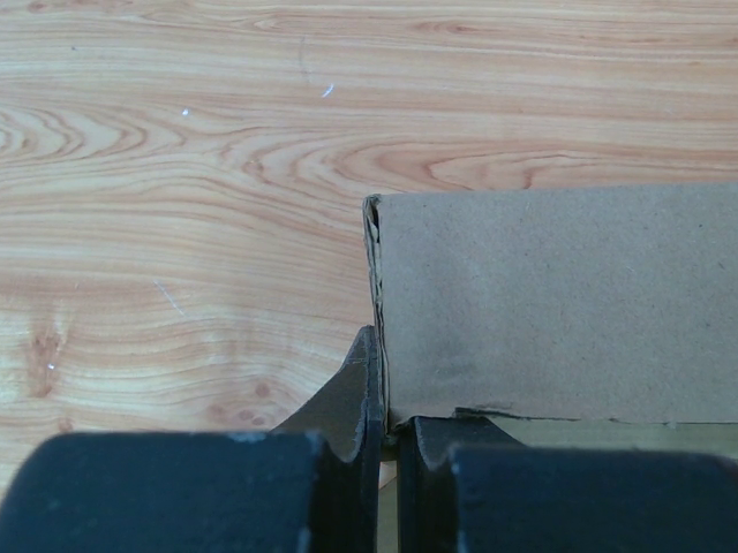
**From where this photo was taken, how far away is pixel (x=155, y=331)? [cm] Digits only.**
20.2

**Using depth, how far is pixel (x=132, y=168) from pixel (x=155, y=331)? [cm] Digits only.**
7.4

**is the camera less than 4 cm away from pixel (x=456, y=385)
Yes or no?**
No.

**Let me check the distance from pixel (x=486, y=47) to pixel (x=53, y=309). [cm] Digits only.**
21.2

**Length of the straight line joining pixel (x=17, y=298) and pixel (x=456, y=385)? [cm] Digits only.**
20.0

